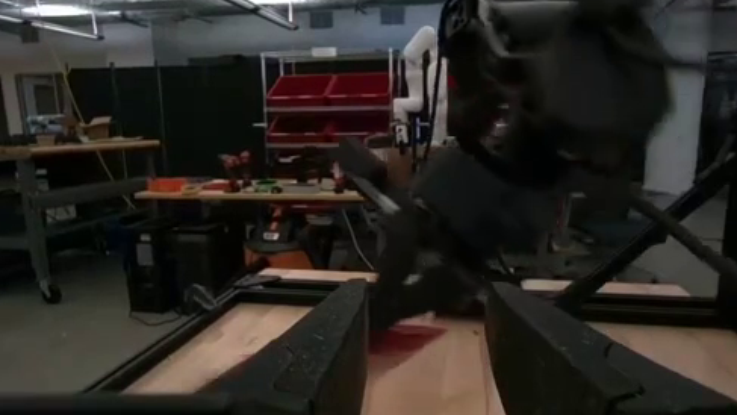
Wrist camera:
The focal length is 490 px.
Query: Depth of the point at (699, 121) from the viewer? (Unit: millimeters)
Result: Looking through the camera, the point at (699, 121) is about 4518 mm away.
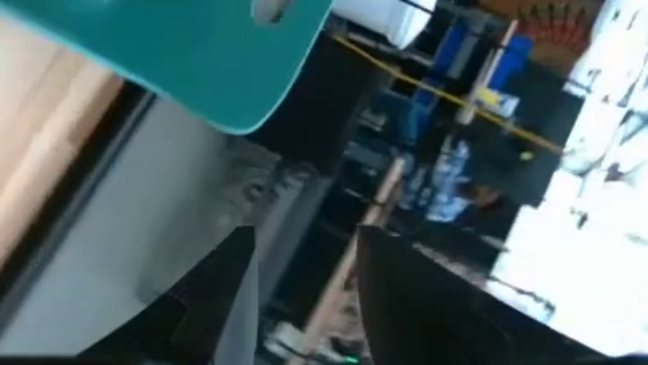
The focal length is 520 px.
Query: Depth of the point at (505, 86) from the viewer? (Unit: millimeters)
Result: Looking through the camera, the point at (505, 86) is about 3000 mm away.
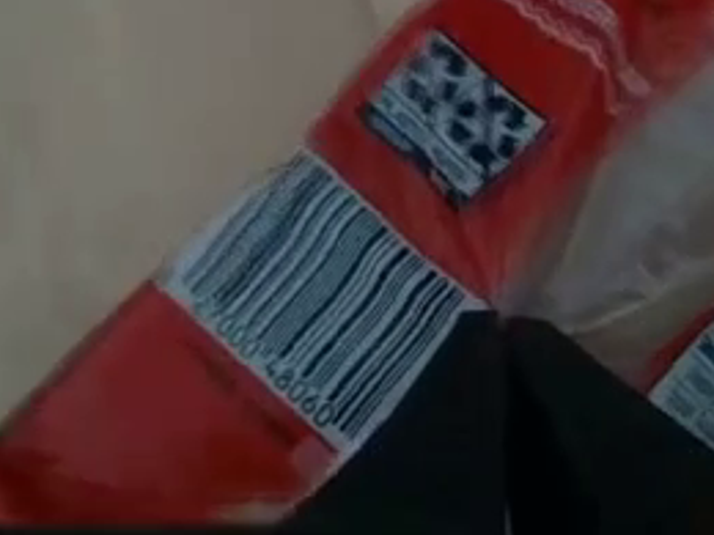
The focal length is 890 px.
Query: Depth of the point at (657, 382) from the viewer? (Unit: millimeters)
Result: Looking through the camera, the point at (657, 382) is about 126 mm away.
